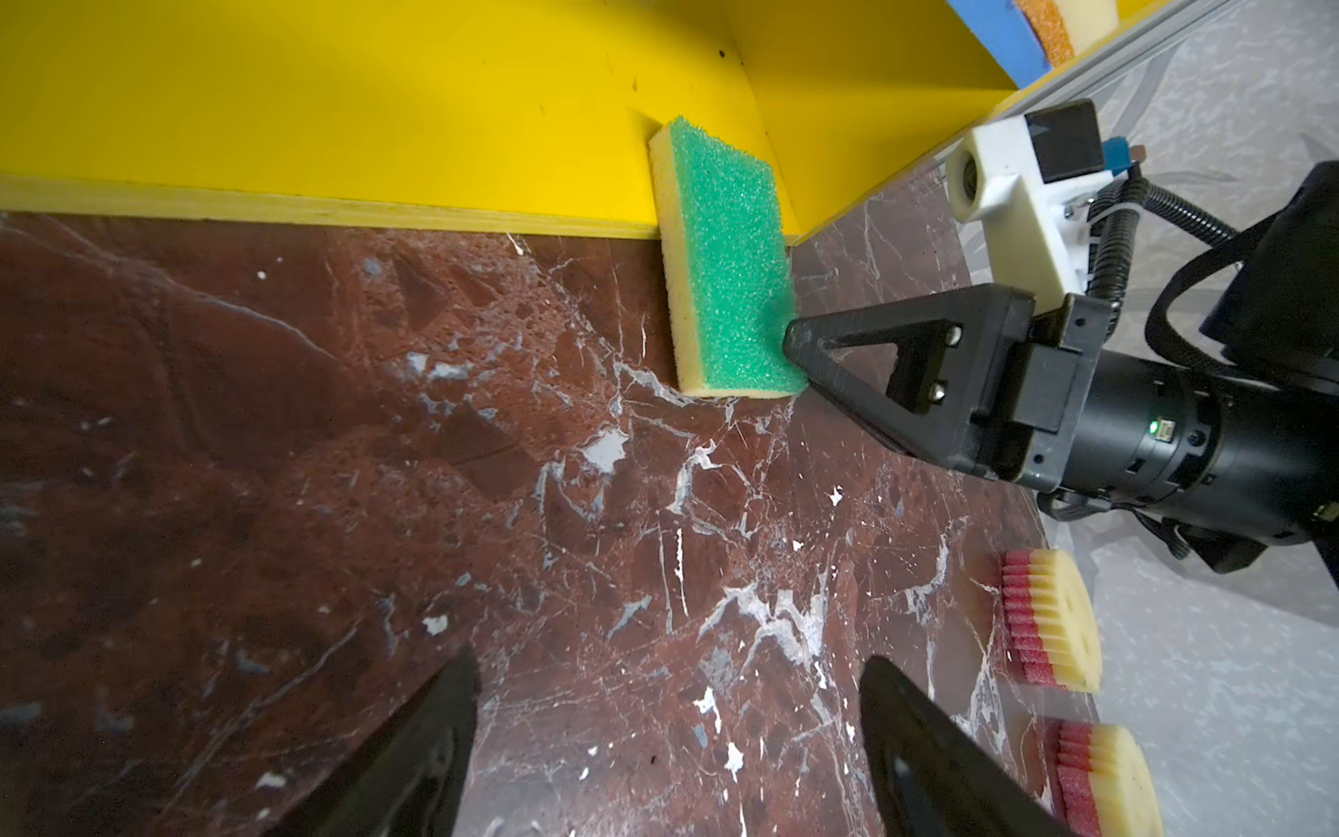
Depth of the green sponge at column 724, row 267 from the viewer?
21.2 cm.

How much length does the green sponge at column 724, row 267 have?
Probably 11.9 cm.

